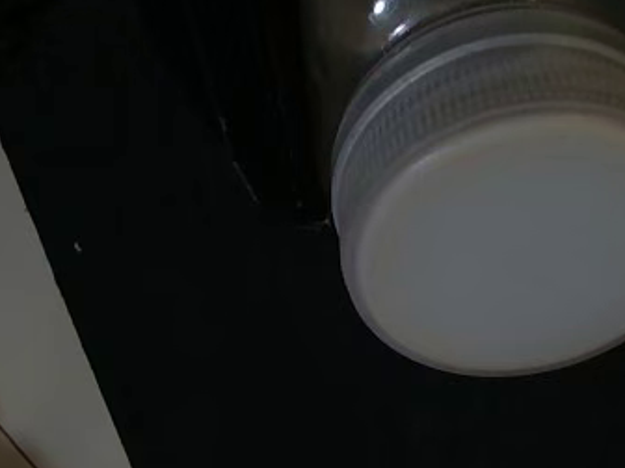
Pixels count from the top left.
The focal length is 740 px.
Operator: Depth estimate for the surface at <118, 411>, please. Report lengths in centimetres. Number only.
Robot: 76.6
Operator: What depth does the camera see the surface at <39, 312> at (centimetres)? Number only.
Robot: 79.9
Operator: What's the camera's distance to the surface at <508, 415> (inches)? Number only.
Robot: 24.8
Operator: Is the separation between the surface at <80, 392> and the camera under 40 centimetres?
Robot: no
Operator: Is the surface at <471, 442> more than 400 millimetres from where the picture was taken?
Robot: yes
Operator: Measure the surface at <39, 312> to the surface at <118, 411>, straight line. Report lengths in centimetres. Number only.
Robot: 13.3
